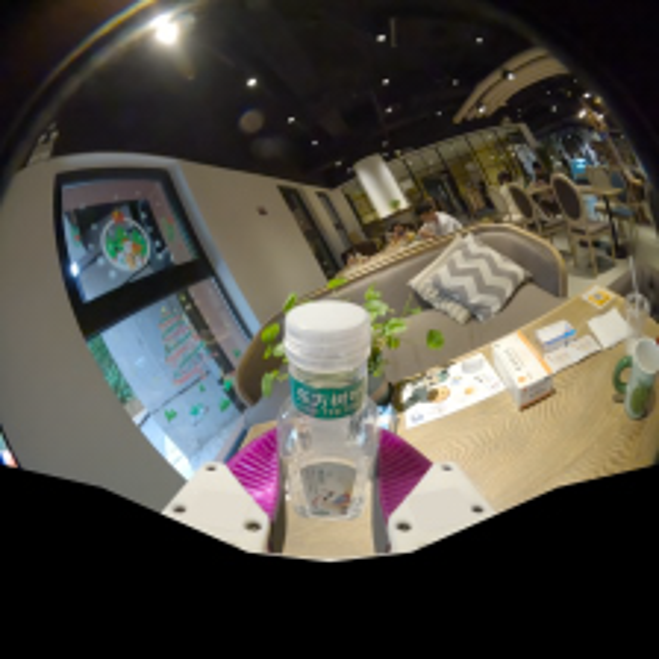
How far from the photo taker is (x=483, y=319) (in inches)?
39.74

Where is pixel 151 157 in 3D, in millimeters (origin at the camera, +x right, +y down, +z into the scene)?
(-1322, -1268, 1187)

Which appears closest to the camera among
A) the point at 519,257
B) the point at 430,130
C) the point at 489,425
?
the point at 489,425

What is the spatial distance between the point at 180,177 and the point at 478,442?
2.280 meters

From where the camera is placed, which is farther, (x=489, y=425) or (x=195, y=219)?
(x=195, y=219)

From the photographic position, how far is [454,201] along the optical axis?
16.536ft

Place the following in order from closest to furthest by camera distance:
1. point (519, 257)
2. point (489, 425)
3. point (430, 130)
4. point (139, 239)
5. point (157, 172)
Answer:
point (489, 425), point (519, 257), point (139, 239), point (157, 172), point (430, 130)

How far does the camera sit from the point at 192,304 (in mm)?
1456

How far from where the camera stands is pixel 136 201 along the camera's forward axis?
3.807 ft

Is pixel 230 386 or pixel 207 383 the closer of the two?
pixel 207 383

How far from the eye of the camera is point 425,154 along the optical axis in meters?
4.766

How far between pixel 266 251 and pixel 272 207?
2.987 feet

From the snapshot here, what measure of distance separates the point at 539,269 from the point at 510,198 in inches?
88.96

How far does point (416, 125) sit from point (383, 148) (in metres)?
1.356

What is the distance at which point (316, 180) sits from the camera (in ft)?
15.900

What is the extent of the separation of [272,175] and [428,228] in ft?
7.556

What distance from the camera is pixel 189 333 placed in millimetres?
1359

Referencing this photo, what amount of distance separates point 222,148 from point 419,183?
4709 millimetres

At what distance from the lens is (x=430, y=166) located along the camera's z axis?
15.950 ft

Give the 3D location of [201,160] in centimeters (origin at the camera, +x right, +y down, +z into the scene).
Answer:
(-118.3, -155.0, 175.4)

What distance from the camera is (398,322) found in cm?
46.6

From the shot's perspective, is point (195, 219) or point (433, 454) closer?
point (433, 454)

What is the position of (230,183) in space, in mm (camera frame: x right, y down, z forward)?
(-1002, -1466, 2164)
